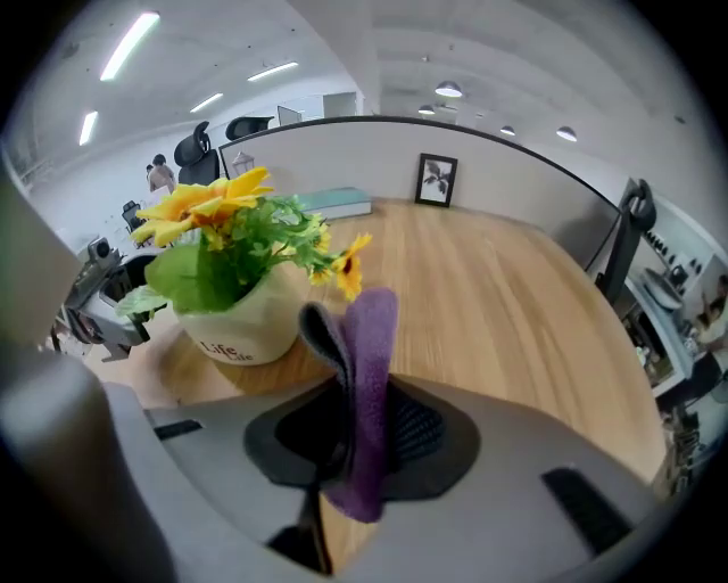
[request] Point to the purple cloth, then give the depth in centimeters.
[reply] (371, 376), 8.6 centimetres
